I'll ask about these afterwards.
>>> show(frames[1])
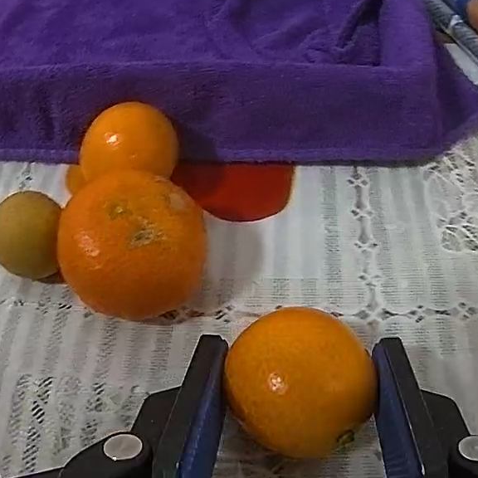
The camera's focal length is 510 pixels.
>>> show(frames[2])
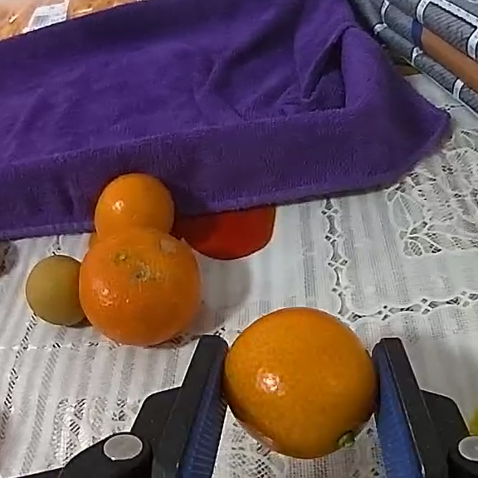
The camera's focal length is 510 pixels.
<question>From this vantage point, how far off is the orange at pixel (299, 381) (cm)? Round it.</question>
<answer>Approximately 10 cm.</answer>
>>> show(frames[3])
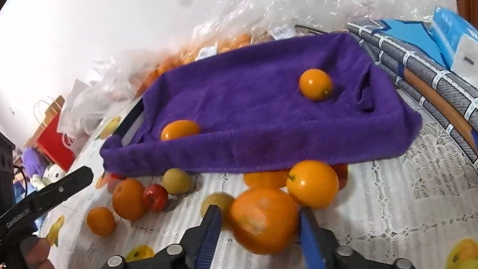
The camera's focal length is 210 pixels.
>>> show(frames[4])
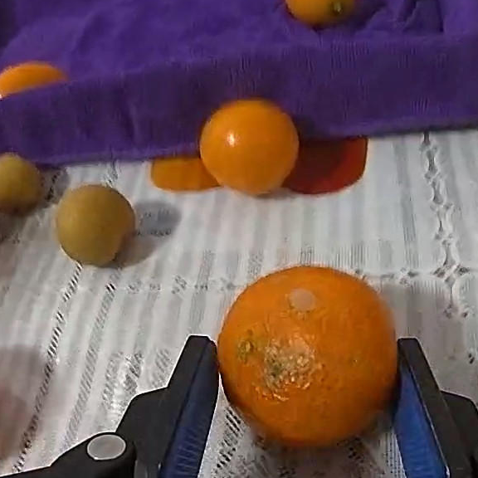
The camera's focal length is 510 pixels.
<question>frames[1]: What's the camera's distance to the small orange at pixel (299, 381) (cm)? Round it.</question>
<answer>Close to 10 cm.</answer>
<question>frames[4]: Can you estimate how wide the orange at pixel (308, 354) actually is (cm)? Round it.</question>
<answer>Something like 4 cm.</answer>
